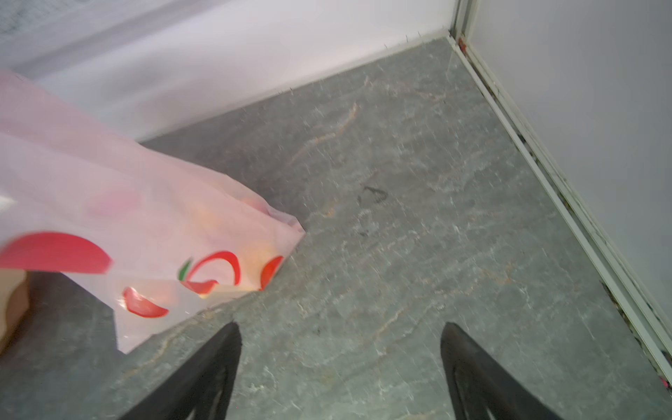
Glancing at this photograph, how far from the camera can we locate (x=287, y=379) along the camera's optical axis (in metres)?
0.306

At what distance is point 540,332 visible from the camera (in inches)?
10.71

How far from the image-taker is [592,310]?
0.270m

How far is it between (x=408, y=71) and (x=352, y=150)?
0.201 m

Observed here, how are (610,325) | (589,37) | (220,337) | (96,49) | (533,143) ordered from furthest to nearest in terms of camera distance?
1. (96,49)
2. (533,143)
3. (589,37)
4. (610,325)
5. (220,337)

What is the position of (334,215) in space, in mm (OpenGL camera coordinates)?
(-1, -13, -384)

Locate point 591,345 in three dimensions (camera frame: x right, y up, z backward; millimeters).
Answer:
(282, -143, -259)

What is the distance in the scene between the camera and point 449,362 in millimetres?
87

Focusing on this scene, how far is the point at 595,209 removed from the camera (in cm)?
30.6

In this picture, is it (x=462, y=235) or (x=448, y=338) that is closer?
(x=448, y=338)

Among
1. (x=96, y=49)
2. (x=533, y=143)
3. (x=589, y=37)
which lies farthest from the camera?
(x=96, y=49)

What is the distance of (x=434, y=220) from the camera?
0.347 metres

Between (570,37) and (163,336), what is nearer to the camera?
(570,37)

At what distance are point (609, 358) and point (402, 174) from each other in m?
0.304

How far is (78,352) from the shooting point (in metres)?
0.386

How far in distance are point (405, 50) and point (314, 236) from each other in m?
0.413

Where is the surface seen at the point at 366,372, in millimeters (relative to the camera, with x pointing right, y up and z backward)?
(39, -191, -291)

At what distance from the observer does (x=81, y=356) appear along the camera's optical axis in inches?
15.04

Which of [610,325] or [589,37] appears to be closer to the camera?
[610,325]

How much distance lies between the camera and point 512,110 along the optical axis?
0.395 metres

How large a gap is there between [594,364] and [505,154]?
0.261 m

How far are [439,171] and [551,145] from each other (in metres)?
0.167

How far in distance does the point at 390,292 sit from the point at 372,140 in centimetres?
24.5
